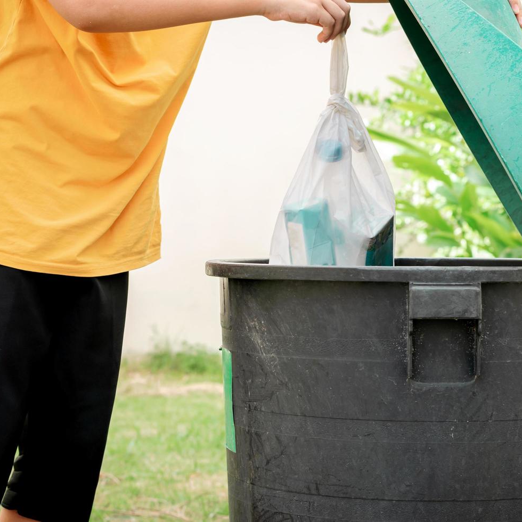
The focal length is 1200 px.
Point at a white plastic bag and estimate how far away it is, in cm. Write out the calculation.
Location: (337, 190)
Edges: (331, 263), (343, 35)
Size in the image = √((343 - 331)² + (263 - 35)²) = 228 px
Real size ≈ 30.8 cm
Depth = focal length · real size / size in the image = 1200 · 30.8 / 228 = 162.1 cm
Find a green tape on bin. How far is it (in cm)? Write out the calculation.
Location: (228, 400)
Edges: (226, 350), (231, 451)
Size in the image = √((231 - 226)² + (451 - 350)²) = 101 px
Real size ≈ 13.6 cm
Depth = focal length · real size / size in the image = 1200 · 13.6 / 101 = 161.6 cm
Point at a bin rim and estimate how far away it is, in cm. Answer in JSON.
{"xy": [425, 270], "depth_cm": 141.9}
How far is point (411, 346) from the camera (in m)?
1.436
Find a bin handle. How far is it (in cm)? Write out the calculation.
Location: (445, 310)
Edges: (445, 285), (448, 385)
Size in the image = √((448 - 445)² + (385 - 285)²) = 100 px
Real size ≈ 11.9 cm
Depth = focal length · real size / size in the image = 1200 · 11.9 / 100 = 142.8 cm
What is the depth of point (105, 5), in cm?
144.3
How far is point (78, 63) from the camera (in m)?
1.563
